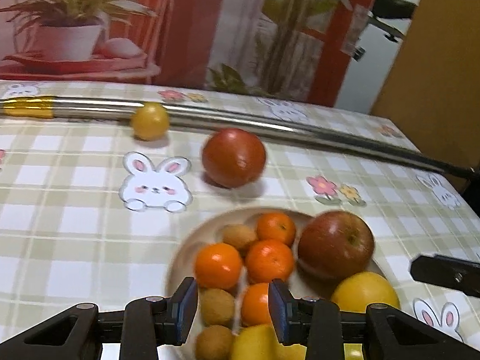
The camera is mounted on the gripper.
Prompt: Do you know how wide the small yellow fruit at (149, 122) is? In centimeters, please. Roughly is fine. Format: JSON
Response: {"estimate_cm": 4}

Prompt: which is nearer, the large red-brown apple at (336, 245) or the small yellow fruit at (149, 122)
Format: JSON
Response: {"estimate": "large red-brown apple"}

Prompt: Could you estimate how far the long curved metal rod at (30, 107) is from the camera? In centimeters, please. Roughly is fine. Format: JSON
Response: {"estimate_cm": 35}

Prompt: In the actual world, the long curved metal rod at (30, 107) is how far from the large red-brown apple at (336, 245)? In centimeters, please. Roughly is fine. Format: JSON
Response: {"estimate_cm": 41}

